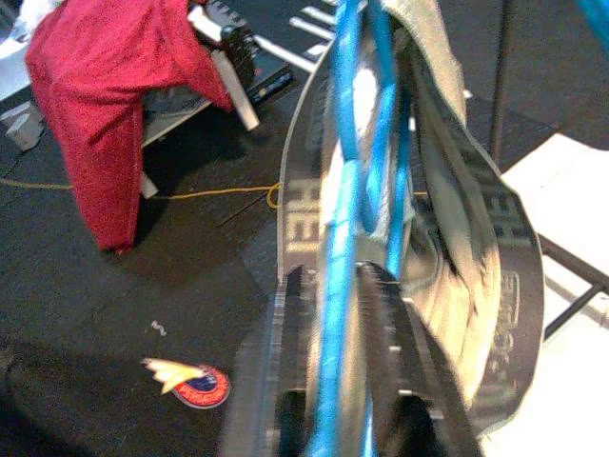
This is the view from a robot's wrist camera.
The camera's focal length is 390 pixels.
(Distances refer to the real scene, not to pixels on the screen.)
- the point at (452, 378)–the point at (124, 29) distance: 1199 millimetres
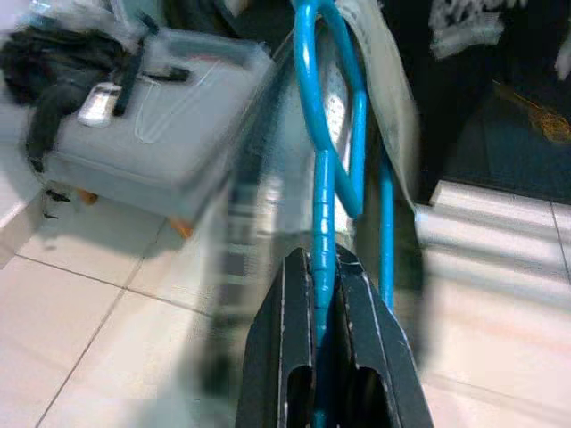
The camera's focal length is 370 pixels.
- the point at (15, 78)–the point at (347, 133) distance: 938 millimetres
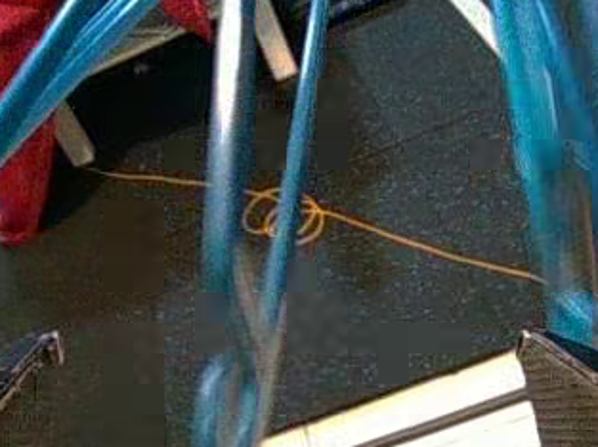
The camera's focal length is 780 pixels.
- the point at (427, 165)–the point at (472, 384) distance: 399 millimetres
